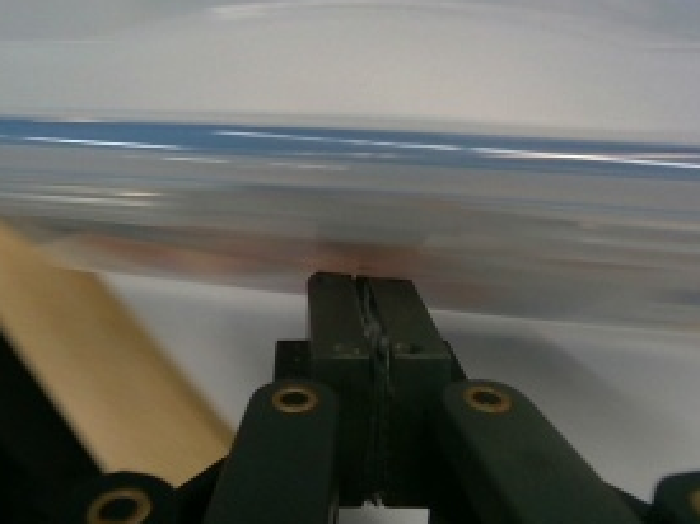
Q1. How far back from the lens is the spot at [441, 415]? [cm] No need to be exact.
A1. Looks like 7 centimetres.

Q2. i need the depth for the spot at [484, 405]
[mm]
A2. Around 71 millimetres.

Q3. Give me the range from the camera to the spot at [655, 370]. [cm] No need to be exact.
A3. About 14 centimetres from the camera.

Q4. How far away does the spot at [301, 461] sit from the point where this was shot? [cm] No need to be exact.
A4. I'd estimate 6 centimetres.

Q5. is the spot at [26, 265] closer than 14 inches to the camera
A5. Yes

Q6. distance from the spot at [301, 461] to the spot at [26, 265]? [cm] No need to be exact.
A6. 13 centimetres

